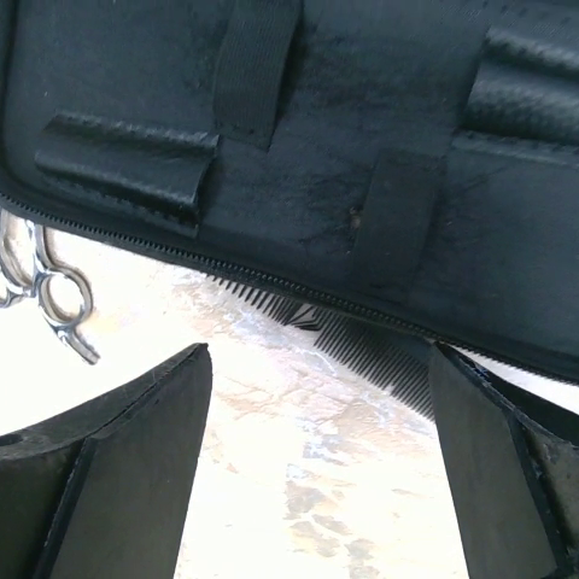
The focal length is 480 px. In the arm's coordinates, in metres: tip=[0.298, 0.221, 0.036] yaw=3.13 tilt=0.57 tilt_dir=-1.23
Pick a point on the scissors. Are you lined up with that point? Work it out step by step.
Scissors: pixel (19, 288)
Where the gripper would land: (335, 321)
Error right in the image ≈ -0.136 m
Error up in the image ≈ 0.003 m
Image right, in the arm's axes = (cos(yaw), sin(yaw)) = (cos(3.13), sin(3.13)) = (-1.000, 0.012)
Image up, in the arm's axes = (-sin(yaw), cos(yaw)) = (-0.012, -1.000)
Move = error right * image right + error up * image up = -0.136 * (-1.000, 0.012) + 0.003 * (-0.012, -1.000) = (0.136, -0.005) m
New position = tip + move = (0.298, 0.221) + (0.136, -0.005) = (0.434, 0.216) m
Length of the move = sqrt(0.136^2 + (-0.005)^2) = 0.136 m
Lined up (within 0.02 m)? 0.136 >= 0.02, so no
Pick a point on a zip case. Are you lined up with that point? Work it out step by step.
Zip case: pixel (467, 175)
Where the gripper would land: (335, 321)
Error right in the image ≈ 0.040 m
Error up in the image ≈ 0.054 m
Image right, in the arm's axes = (cos(yaw), sin(yaw)) = (cos(3.13), sin(3.13)) = (-1.000, 0.012)
Image up, in the arm's axes = (-sin(yaw), cos(yaw)) = (-0.012, -1.000)
Move = error right * image right + error up * image up = 0.040 * (-1.000, 0.012) + 0.054 * (-0.012, -1.000) = (-0.041, -0.054) m
New position = tip + move = (0.298, 0.221) + (-0.041, -0.054) = (0.257, 0.167) m
Length of the move = sqrt((-0.041)^2 + (-0.054)^2) = 0.068 m
Lined up (within 0.02 m)? 0.068 >= 0.02, so no
